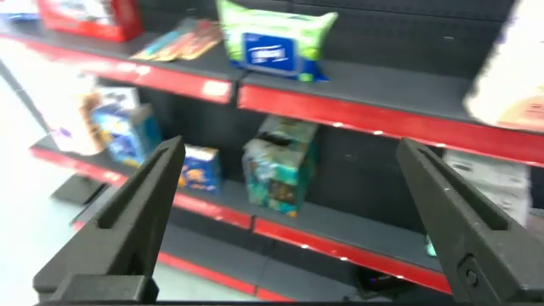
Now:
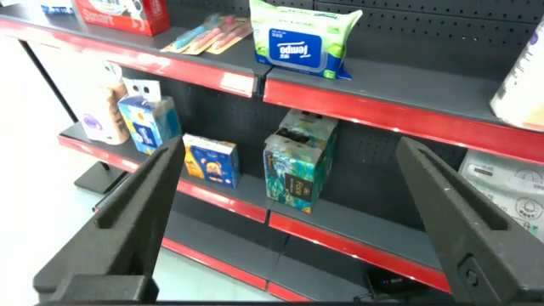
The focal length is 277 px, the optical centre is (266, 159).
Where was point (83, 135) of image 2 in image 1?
[55, 147]
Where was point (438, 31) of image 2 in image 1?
[410, 30]
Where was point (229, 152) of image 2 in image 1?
[210, 158]
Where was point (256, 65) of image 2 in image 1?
[231, 70]
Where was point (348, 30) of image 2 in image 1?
[323, 32]
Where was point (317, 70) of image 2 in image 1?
[293, 73]
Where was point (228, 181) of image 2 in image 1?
[210, 188]
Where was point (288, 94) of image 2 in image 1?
[265, 99]
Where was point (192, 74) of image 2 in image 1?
[166, 81]
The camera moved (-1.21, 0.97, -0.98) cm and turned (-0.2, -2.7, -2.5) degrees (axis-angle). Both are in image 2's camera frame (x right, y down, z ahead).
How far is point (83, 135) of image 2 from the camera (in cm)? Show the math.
Match in image 1: (55, 147)
Lens distortion: small
Without the rotation = (55, 147) rotated by (0.2, 2.7, 2.5) degrees = (76, 138)
Disparity in x = 76 - 83 = -7 px, too small to triangulate
Depth by eye ≈ 89.8 cm
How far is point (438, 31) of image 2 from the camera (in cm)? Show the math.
Match in image 1: (410, 30)
Lens distortion: small
Without the rotation = (410, 30) rotated by (0.2, 2.7, 2.5) degrees = (433, 32)
Disparity in x = 433 - 438 = -5 px, too small to triangulate
Depth by eye ≈ 55.3 cm
